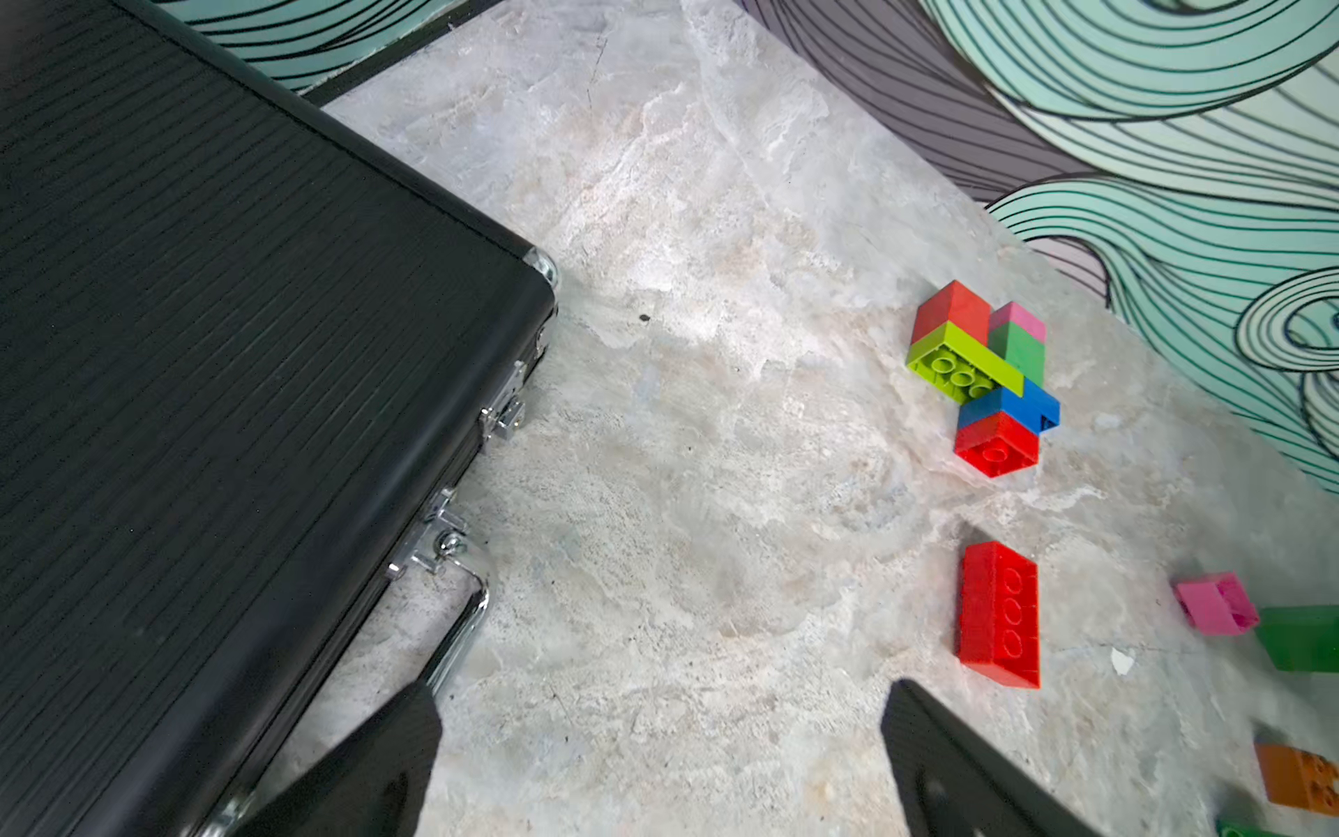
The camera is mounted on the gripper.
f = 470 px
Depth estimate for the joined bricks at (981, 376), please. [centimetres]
I'd say 31.2cm.
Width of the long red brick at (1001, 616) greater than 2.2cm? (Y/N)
Y
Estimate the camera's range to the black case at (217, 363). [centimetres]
Estimated at 13.3cm.
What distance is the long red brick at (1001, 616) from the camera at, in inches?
Around 9.9in.
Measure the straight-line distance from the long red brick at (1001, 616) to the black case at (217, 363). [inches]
It's about 13.8in.
